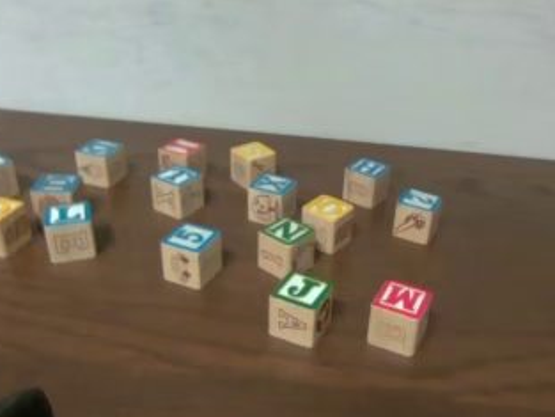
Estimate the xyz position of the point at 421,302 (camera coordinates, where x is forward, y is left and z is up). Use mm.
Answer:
(331, -85, -55)

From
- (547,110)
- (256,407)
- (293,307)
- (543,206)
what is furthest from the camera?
(547,110)

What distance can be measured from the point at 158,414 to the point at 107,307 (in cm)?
9.7

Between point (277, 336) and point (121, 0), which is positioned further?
point (121, 0)

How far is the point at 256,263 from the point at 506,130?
33.0 cm

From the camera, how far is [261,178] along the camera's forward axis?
0.47 meters

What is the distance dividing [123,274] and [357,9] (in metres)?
0.33

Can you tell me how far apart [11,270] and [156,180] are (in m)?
0.12

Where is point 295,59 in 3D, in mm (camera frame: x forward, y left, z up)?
(590, -20, 151)

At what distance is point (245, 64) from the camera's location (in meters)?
0.60

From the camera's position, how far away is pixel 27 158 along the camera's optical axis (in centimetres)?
56.0

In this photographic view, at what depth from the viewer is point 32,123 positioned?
638mm

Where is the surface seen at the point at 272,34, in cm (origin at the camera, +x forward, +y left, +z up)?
(58.1, 0.4, 17.2)

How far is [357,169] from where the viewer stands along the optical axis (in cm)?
49.1

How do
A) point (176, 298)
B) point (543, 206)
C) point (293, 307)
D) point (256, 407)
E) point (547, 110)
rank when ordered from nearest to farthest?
point (256, 407) → point (293, 307) → point (176, 298) → point (543, 206) → point (547, 110)

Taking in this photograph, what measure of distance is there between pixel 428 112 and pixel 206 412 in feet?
1.33

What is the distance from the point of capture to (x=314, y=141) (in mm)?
618

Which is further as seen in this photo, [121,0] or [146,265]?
[121,0]

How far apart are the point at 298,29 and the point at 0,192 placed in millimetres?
306

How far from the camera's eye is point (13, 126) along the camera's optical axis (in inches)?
24.68

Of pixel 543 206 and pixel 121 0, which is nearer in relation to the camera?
pixel 543 206

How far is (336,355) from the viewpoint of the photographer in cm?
34.0

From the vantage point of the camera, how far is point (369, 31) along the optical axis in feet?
1.85
